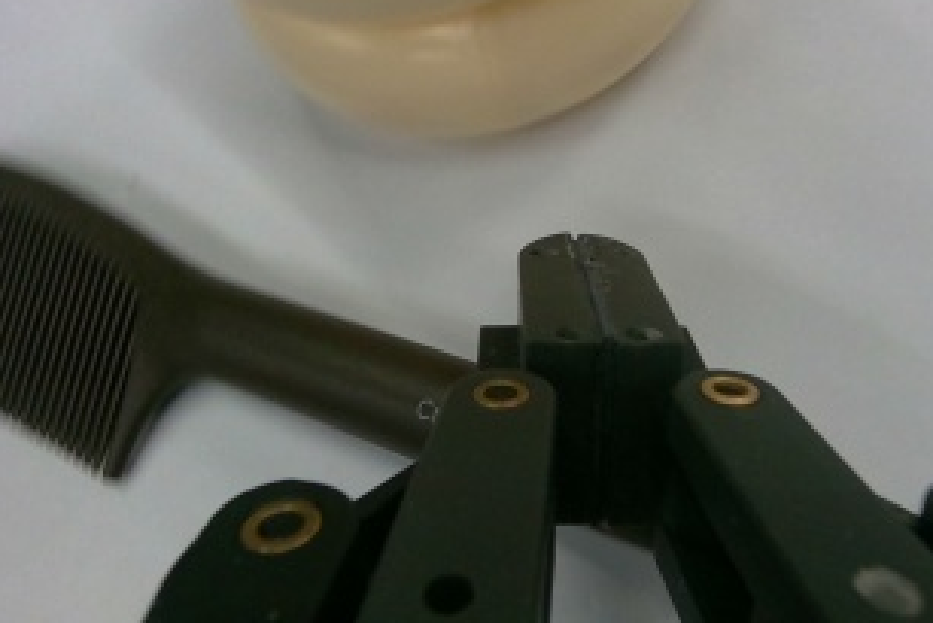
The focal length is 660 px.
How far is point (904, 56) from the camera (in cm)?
12.4
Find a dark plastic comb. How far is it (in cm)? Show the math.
Pixel: (44, 308)
Endpoints: (91, 467), (178, 263)
Span in pixels = √((178 - 91)² + (467 - 263)²) = 222 px
Actual span ≈ 4.4 cm
Depth = focal length × actual span / span in pixels = 660 × 4.4 / 222 = 13.1 cm
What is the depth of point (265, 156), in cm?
14.7
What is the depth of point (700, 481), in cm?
6.8
